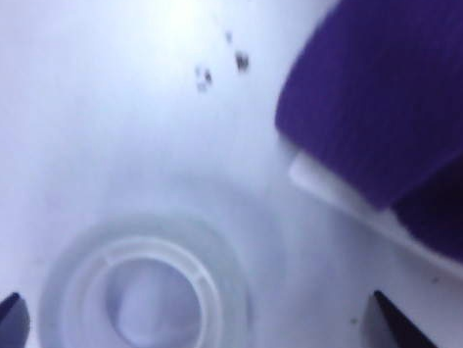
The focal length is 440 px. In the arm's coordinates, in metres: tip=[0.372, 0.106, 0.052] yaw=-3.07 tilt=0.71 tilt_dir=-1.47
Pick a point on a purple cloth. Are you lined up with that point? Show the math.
Purple cloth: pixel (414, 93)
Where the gripper would land if it went straight down: (207, 281)
Gap right in the image ≈ 0.037 m
Gap up in the image ≈ 0.037 m
Image right, in the arm's axes = (cos(yaw), sin(yaw)) = (cos(-3.07), sin(-3.07)) = (-0.997, -0.072)
Image up, in the arm's axes = (-sin(yaw), cos(yaw)) = (0.072, -0.997)
Move = gap right × image right + gap up × image up = 0.037 × (-0.997, -0.072) + 0.037 × (0.072, -0.997) = (-0.034, -0.040) m
Goal = tip + move = (0.372, 0.106) + (-0.034, -0.040) = (0.338, 0.066) m
Distance to move = √((-0.034)² + (-0.040)²) = 0.052 m
Lined up (within 0.02 m)? 0.052 ≥ 0.02, so no
